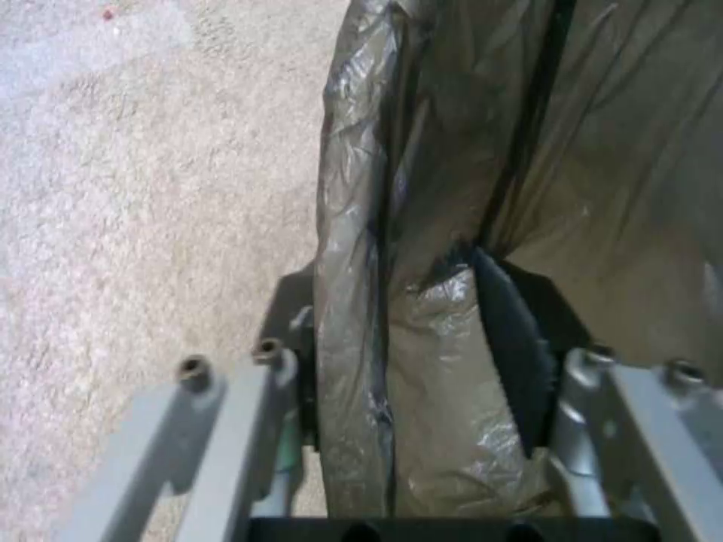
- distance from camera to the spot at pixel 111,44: 34 centimeters
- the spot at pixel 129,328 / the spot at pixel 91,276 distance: 5 centimeters
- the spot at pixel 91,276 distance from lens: 29 centimeters
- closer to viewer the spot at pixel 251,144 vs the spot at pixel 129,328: the spot at pixel 129,328
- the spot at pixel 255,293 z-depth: 31 centimeters
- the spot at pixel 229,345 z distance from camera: 29 centimeters
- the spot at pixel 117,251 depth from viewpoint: 30 centimeters
